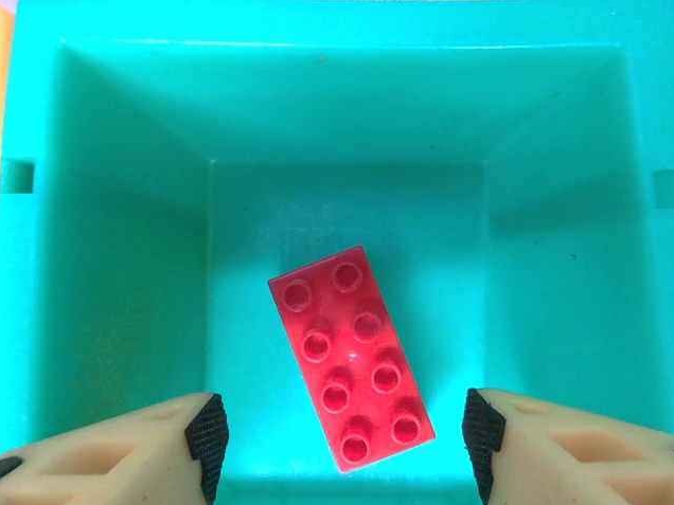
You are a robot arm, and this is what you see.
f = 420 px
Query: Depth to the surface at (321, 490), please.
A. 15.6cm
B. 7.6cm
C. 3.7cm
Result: A. 15.6cm
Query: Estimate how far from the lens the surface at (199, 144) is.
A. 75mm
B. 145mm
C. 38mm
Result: B. 145mm
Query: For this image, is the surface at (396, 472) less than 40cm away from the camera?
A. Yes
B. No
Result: A. Yes
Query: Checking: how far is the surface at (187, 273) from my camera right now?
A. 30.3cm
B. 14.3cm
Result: B. 14.3cm
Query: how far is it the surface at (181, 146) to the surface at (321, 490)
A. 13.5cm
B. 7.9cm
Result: A. 13.5cm
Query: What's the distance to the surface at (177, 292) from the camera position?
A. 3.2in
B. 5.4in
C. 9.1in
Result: B. 5.4in
